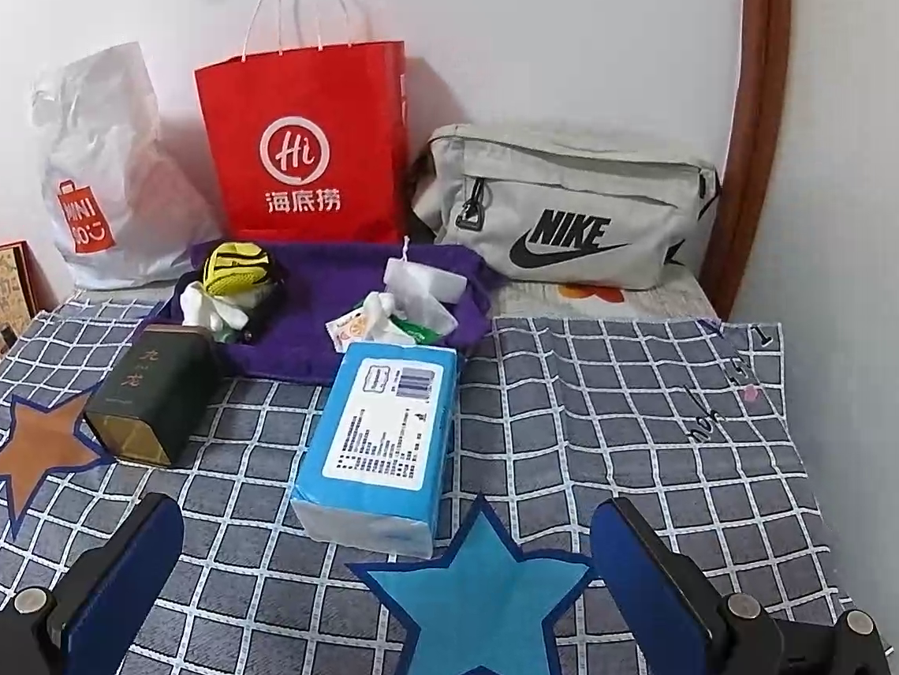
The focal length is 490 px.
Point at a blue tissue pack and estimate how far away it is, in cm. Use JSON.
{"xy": [378, 447], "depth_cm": 31.5}
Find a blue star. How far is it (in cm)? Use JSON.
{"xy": [477, 605], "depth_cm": 27.8}
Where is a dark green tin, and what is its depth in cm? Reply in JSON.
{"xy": [154, 395], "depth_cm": 35.6}
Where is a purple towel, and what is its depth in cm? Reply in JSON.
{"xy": [331, 313], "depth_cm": 52.5}
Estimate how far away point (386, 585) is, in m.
0.294
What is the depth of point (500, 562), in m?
0.301
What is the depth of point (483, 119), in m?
0.582
